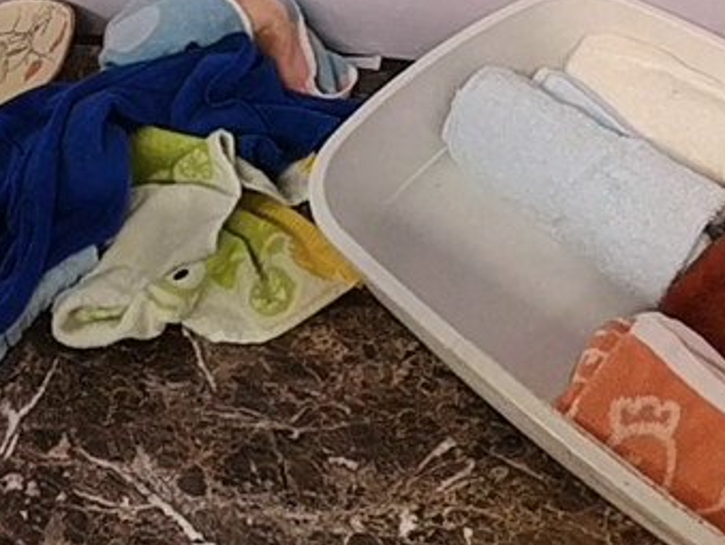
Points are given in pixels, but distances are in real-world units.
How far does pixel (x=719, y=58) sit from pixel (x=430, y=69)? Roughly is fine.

roughly 0.19 meters

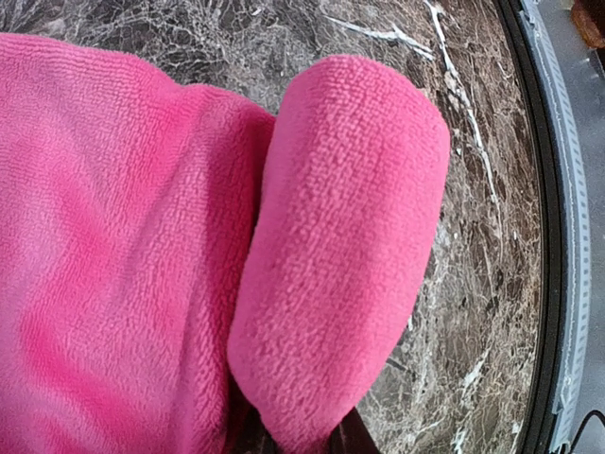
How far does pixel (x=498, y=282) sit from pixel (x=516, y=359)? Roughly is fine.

roughly 0.06 meters

